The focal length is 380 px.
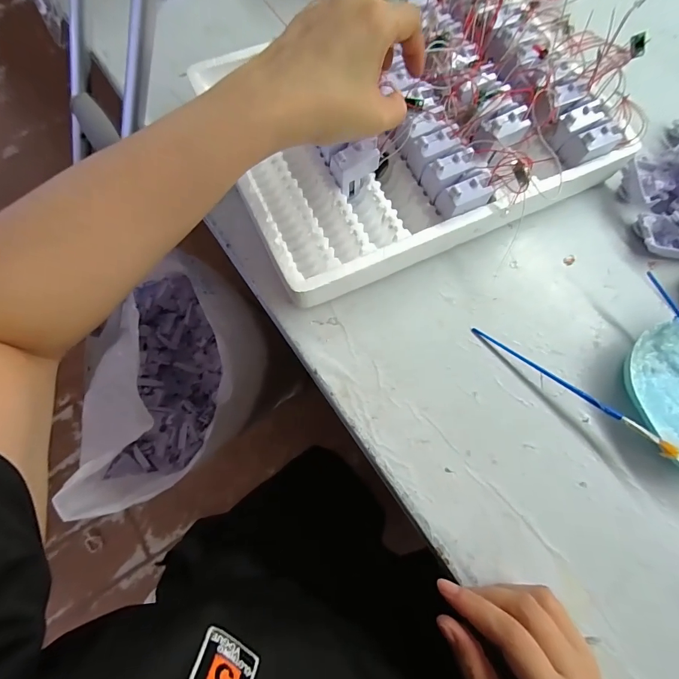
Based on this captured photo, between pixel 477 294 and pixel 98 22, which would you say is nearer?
pixel 477 294

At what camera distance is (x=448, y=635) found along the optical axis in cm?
22.2

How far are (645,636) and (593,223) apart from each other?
1.111 feet

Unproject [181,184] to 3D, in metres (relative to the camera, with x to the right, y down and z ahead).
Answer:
(-0.091, -0.089, 0.216)

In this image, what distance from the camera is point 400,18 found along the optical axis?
0.745 ft

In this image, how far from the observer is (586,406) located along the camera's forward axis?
30.5 centimetres

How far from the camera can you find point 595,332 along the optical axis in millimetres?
328

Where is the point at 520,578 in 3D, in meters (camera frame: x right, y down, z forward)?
(0.130, 0.171, 0.269)

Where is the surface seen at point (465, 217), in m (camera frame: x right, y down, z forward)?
(0.103, -0.100, 0.306)

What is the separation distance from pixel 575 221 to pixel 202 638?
1.410ft

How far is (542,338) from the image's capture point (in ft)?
1.070

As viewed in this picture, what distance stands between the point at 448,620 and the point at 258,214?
12.11 inches

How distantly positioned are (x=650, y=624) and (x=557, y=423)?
0.486 ft

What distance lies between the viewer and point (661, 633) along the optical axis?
0.267 m

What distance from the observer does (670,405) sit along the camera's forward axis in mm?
308

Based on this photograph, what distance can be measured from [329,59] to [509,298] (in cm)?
23.2

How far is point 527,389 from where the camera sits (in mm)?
311

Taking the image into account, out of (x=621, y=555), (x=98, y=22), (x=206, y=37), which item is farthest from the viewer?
(x=206, y=37)

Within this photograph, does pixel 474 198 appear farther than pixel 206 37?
No

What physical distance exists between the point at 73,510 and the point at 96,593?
0.560m

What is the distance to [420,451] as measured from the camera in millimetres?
294

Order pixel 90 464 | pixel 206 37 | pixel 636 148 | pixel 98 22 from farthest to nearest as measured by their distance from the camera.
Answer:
pixel 90 464
pixel 206 37
pixel 98 22
pixel 636 148

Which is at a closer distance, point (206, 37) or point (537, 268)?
point (537, 268)
